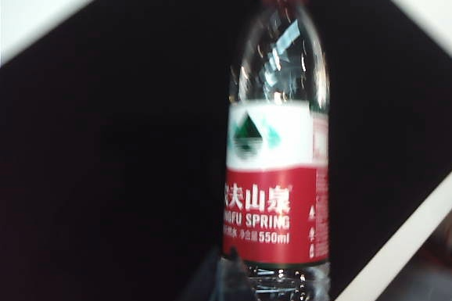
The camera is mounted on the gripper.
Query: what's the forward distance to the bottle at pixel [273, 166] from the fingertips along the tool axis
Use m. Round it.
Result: about 0.10 m
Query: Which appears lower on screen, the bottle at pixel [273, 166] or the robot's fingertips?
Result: the robot's fingertips
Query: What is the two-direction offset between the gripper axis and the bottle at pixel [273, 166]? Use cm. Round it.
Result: right: 2 cm and down: 4 cm
